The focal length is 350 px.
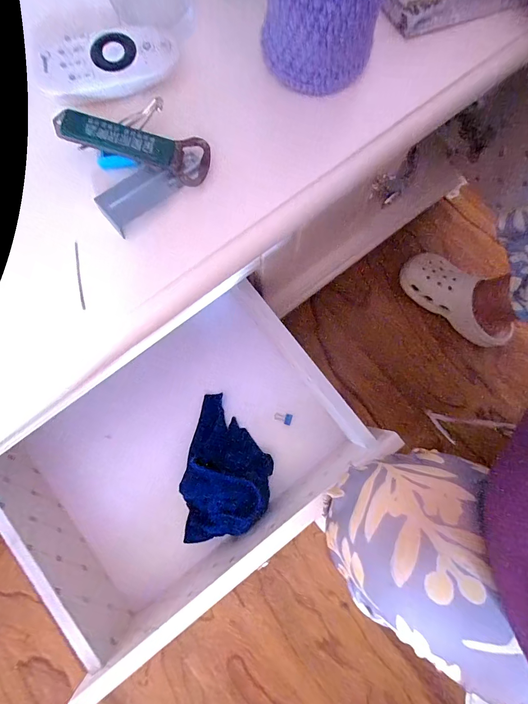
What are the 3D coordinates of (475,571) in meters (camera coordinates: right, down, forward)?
(0.139, 0.144, 0.230)

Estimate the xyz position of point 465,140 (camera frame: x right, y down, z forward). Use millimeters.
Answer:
(306, -321, 532)

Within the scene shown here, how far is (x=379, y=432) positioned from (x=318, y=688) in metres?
0.519

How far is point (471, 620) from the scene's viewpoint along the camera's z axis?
228 millimetres

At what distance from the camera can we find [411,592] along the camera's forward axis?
231 millimetres

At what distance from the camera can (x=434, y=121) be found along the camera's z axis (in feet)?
0.951

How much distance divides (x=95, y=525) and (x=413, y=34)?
0.662 metres

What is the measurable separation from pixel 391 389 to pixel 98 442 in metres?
0.538

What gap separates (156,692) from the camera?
1.963ft

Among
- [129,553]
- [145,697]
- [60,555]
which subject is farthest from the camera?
[145,697]

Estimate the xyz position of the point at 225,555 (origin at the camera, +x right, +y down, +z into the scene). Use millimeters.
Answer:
(-46, 248, 425)

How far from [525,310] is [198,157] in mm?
501

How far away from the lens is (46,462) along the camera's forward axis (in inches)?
19.34

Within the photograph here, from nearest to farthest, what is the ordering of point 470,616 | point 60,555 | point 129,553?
point 470,616
point 60,555
point 129,553

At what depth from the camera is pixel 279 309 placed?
0.582m

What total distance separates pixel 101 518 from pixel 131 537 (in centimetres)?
5.2

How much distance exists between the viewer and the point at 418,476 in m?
0.266

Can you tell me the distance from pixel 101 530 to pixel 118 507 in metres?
0.035

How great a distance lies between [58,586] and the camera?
0.404 metres

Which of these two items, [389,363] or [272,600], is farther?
[389,363]

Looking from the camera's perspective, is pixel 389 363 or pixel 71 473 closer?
pixel 71 473

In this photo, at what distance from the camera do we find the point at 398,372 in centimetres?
71.4
